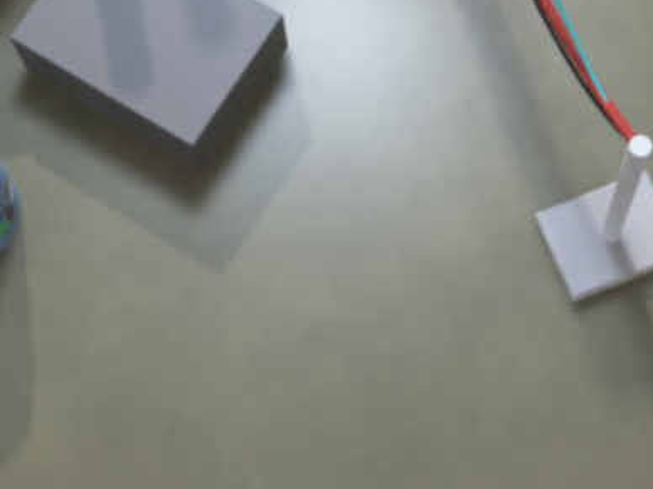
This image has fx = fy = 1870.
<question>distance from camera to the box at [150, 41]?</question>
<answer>1.38 metres</answer>
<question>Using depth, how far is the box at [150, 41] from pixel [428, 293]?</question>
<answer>0.28 metres</answer>
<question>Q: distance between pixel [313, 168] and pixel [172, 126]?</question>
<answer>0.12 metres</answer>
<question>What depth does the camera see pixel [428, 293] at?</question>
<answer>1.38 metres</answer>
